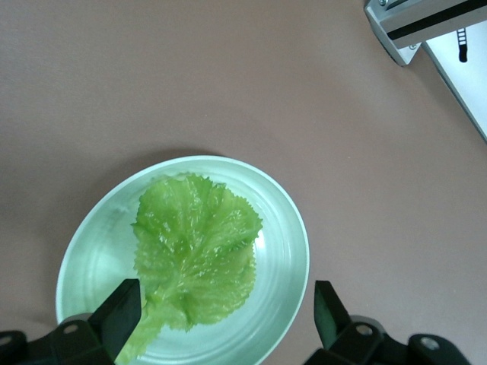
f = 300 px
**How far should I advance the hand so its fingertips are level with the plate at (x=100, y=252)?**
About 3.9cm, forward only.

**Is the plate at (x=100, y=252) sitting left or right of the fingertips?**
Left!

